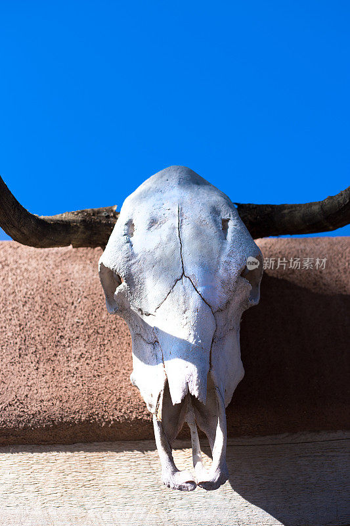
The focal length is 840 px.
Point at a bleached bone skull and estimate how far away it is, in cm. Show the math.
Position in the image: (183, 308)
Endpoints: (173, 166), (194, 487)
Apparent span = sqrt((194 - 173)**2 + (487 - 166)**2) = 322 px
Actual span ~ 48.0 cm
Distance = focal length * actual span / apparent span = 840 * 48.0 / 322 = 125.2 cm
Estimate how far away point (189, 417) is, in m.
1.205
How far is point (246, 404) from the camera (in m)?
1.511
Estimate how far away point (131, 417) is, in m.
1.499
